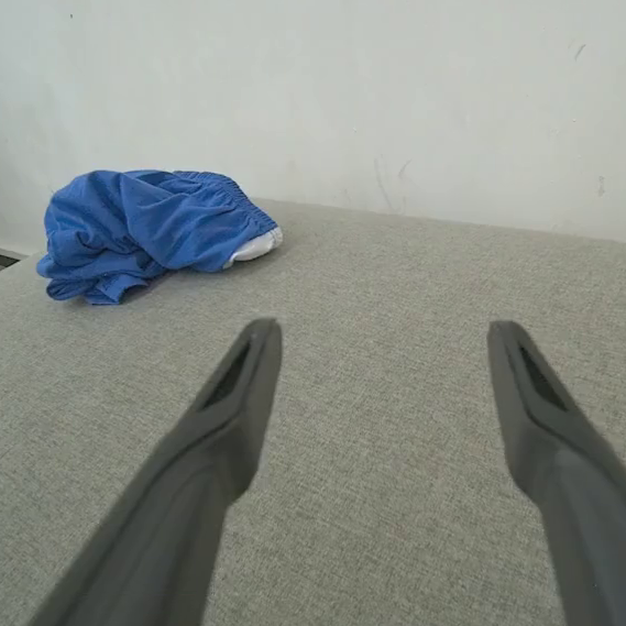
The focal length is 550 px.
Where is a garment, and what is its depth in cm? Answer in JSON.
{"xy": [147, 222], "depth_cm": 39.3}
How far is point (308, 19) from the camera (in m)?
0.608
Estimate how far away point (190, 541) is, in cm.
6.7
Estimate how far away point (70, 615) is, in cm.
5.5
